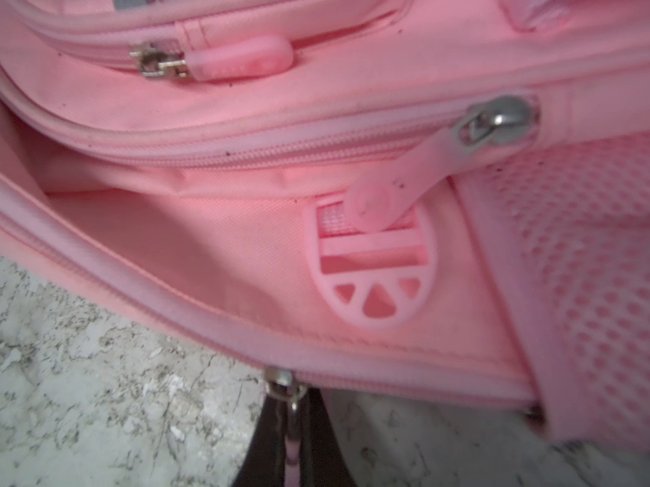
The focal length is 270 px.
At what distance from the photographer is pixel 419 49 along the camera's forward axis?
0.080m

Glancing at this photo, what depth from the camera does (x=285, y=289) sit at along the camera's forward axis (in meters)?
0.088

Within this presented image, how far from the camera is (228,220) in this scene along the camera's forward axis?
9.3 centimetres

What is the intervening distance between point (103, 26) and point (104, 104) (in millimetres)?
23

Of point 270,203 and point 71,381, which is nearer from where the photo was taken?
point 270,203

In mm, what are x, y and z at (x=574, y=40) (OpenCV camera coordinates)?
(62, -47, 74)

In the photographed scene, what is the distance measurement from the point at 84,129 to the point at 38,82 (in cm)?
2.8

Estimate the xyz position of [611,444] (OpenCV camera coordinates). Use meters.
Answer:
(0.070, 0.046, 0.076)

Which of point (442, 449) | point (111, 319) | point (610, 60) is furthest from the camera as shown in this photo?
point (111, 319)

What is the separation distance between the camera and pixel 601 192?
7.5 cm

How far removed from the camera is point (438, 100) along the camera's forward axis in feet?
0.249

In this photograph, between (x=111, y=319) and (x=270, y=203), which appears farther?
(x=111, y=319)

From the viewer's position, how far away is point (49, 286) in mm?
128

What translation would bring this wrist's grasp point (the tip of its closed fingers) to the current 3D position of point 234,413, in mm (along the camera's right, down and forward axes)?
(-26, 13, 9)

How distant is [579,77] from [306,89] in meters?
0.068

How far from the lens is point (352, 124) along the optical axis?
7.8 centimetres

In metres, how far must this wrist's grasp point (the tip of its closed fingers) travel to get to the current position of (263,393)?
0.018

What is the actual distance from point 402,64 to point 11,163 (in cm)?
12.5

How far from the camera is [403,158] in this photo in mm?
77

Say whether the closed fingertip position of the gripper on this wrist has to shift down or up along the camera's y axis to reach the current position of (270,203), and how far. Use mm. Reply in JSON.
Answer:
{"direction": "up", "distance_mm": 62}

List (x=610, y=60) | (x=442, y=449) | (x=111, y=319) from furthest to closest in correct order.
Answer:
(x=111, y=319), (x=442, y=449), (x=610, y=60)

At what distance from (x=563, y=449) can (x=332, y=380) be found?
0.078 metres

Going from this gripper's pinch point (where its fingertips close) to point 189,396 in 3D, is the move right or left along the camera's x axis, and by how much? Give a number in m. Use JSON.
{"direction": "left", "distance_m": 0.046}

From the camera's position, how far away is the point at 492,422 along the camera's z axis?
9.7 cm

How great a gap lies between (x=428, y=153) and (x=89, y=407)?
6.41 inches

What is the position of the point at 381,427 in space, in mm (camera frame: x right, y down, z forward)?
(19, 60, 99)
